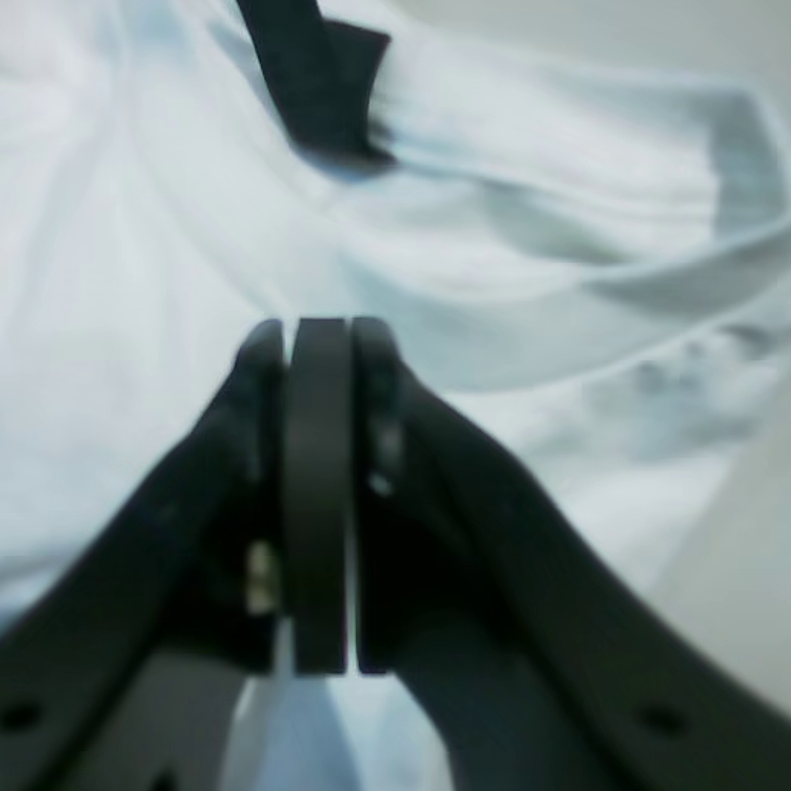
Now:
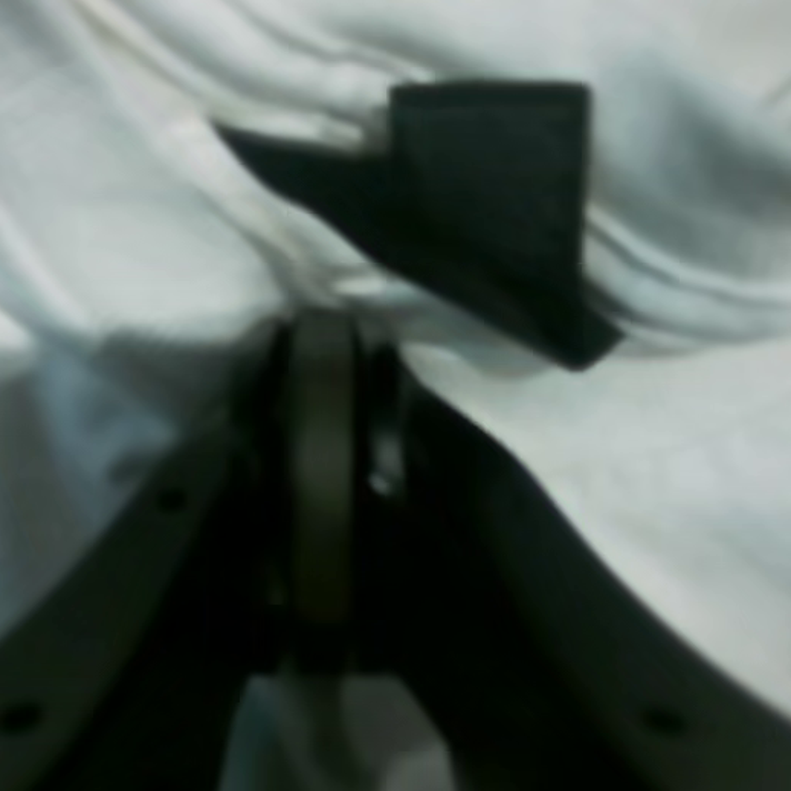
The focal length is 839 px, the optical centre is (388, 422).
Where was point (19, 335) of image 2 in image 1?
hidden
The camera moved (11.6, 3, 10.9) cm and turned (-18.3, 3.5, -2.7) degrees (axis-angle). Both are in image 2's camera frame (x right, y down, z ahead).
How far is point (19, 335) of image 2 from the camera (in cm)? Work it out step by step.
Same point in image 1: hidden, so can't triangulate
Depth ≈ 11.1 cm
